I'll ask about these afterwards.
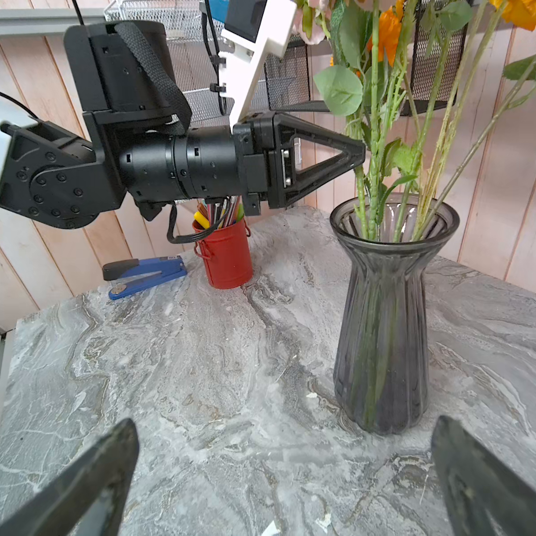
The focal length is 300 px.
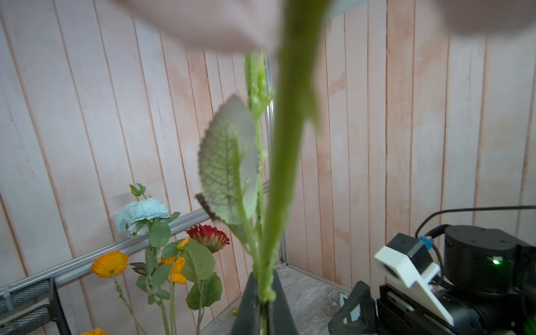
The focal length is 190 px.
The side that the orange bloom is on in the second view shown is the left.
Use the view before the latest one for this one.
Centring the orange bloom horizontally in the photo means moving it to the left.
